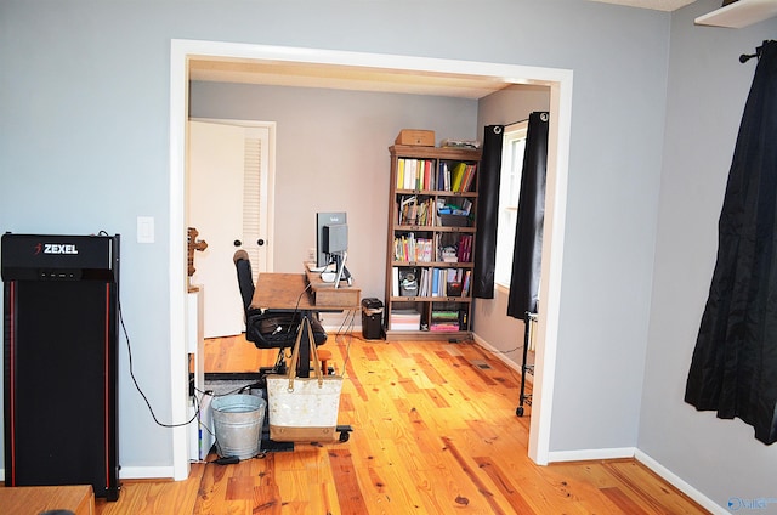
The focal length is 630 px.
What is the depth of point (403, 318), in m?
6.070
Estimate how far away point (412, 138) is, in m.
5.855
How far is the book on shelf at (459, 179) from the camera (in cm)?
596.5
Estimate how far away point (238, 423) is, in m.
3.275
